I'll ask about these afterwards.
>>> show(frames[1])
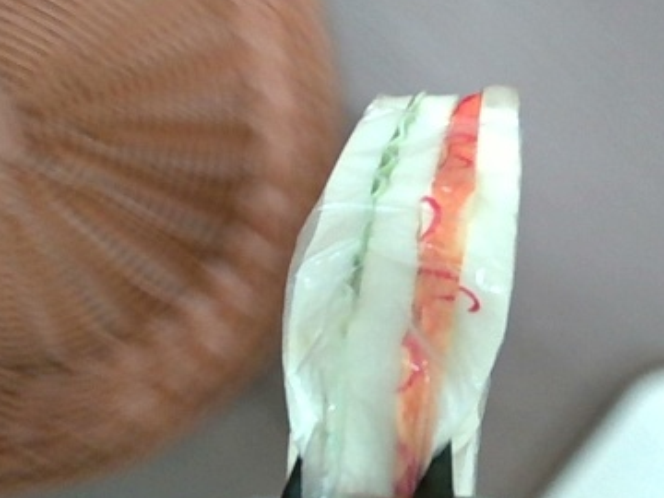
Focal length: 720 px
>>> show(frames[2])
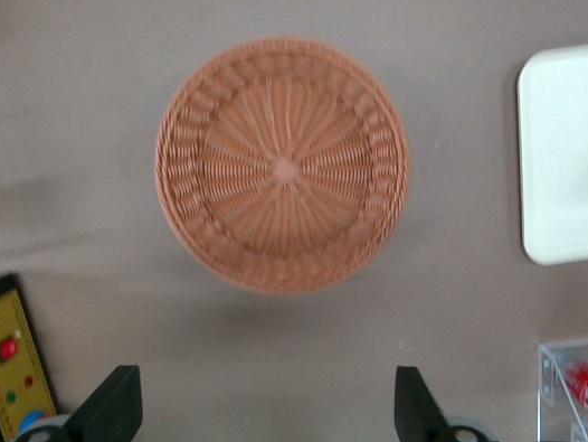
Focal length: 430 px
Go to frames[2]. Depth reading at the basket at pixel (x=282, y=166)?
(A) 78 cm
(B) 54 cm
(B) 54 cm
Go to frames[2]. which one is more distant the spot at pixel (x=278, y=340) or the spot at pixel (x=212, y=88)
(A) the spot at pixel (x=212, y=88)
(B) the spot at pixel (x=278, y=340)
(B) the spot at pixel (x=278, y=340)
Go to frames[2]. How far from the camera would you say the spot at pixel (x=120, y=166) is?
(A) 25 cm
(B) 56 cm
(B) 56 cm
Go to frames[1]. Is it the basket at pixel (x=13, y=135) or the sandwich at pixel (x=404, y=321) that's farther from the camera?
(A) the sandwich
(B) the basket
(B) the basket
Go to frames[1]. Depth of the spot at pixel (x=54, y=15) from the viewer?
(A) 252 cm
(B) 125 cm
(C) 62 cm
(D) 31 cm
(D) 31 cm
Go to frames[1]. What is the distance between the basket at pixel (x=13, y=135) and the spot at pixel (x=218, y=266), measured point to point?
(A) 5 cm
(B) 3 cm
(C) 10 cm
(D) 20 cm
(C) 10 cm
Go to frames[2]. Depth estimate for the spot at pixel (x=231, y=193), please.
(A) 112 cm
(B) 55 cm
(B) 55 cm
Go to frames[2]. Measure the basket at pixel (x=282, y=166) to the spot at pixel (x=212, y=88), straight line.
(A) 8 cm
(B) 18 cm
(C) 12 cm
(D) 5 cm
(C) 12 cm
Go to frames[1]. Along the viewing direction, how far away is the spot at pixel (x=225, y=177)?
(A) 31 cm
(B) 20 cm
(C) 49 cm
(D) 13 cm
(A) 31 cm
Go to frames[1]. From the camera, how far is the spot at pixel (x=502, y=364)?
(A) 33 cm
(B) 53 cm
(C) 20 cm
(A) 33 cm
